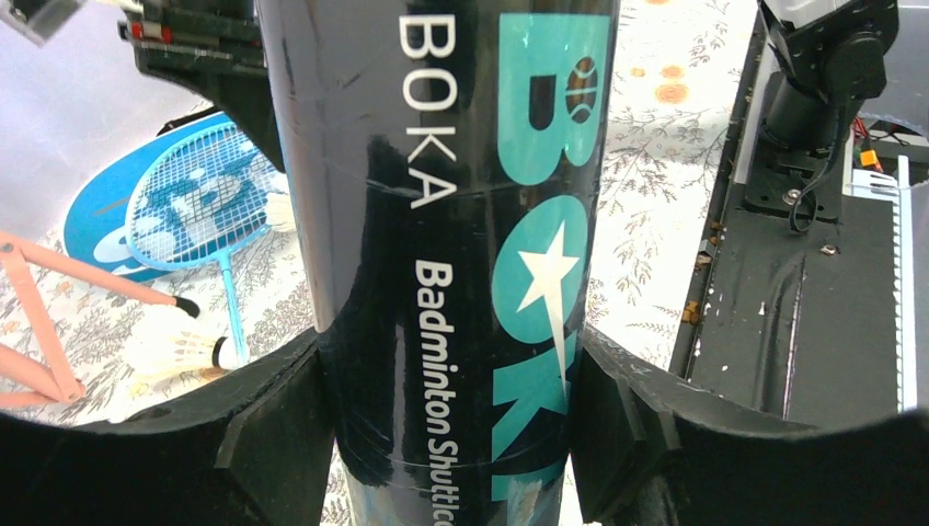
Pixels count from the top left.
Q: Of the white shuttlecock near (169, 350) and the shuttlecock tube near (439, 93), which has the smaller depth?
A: The shuttlecock tube sits closer.
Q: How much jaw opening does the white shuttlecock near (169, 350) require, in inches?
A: About 2.1 in, judging by the image.
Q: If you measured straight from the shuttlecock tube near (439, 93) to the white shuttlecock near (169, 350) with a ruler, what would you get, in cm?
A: Roughly 39.6 cm.
